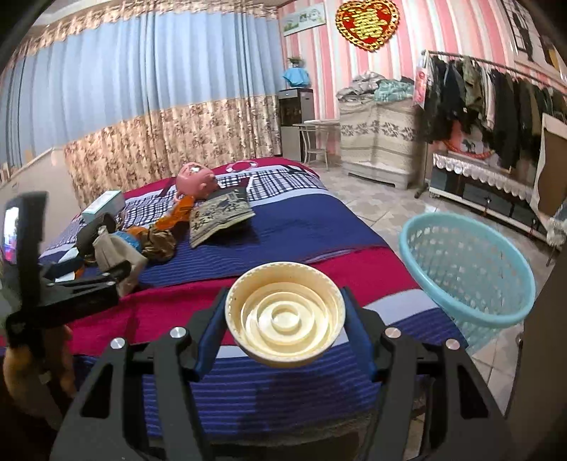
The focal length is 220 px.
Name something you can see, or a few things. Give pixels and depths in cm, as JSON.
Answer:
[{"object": "cream lid", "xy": [285, 314], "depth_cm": 11.0}, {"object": "bed", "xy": [301, 227], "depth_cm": 31.2}, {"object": "teal basket", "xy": [468, 270], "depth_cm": 31.4}]

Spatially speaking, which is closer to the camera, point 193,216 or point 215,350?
point 215,350

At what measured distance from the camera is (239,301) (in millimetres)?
108

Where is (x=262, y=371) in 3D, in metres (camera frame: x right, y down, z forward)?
(-0.017, 0.107, 0.143)

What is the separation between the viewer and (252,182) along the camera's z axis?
49.0 cm

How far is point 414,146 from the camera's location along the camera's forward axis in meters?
1.598

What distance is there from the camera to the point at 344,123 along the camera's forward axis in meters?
1.929

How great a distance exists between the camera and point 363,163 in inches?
77.14

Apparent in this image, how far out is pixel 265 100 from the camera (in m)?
2.632

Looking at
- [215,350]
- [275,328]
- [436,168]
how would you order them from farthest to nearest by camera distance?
[436,168], [275,328], [215,350]

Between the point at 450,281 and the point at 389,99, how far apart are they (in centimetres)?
173.0

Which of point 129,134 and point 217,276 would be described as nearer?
point 217,276

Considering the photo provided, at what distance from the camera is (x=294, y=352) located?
0.096m

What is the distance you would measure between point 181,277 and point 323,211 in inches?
9.01

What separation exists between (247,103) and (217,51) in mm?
873

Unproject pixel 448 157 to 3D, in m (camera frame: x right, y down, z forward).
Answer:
(1.391, -0.636, 1.392)

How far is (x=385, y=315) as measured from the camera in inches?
6.78

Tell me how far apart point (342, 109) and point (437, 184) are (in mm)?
1154
